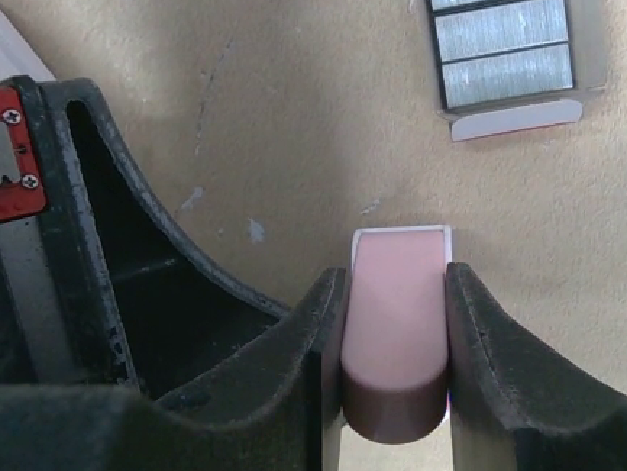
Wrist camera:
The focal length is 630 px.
Is the distance from the camera to point (595, 280) smaller than the distance from the camera to point (133, 310)?
no
Estimate the distance from the camera to point (81, 31). A rough figure will do. Don't use digits.
twenty centimetres
Which sits further from the lens, point (19, 390) or point (61, 54)?
point (61, 54)
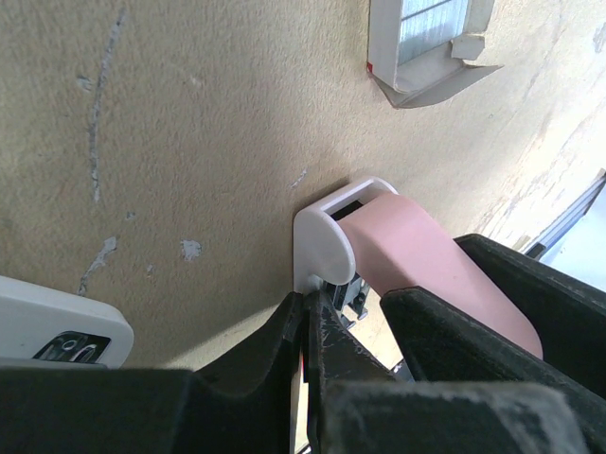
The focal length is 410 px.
Is the distance from the camera to point (62, 160) smaller than the distance from the camera to point (365, 335)?
yes
Estimate the distance from the camera to point (393, 305). A rough figure will do. Don't use digits.
ten centimetres
Which sits further from the lens, point (205, 317) or point (130, 305)?
point (205, 317)
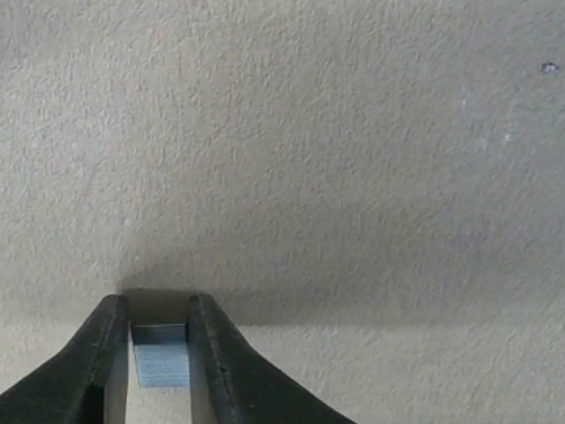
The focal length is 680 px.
Estimate the distance from the camera to point (471, 69). A rough figure will do. Don't use digits.
thirteen centimetres
Which sits further from the lens, point (210, 299) or point (158, 423)?
point (158, 423)
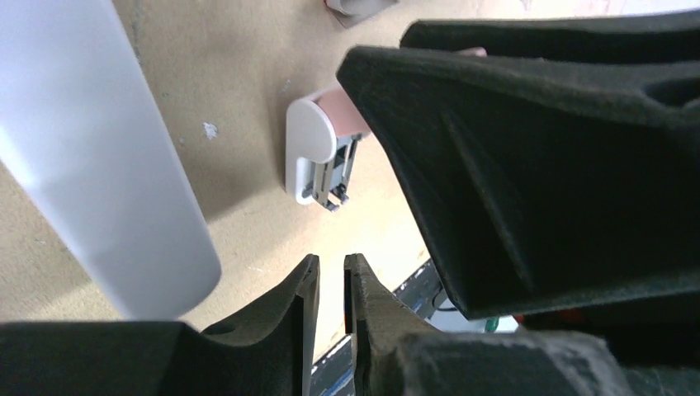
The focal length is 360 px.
Estimate the distance from the camera to point (351, 68). A rough figure will do. Don't use digits.
ten centimetres
Which sits further from the lens, point (565, 200) or point (270, 157)?
point (270, 157)
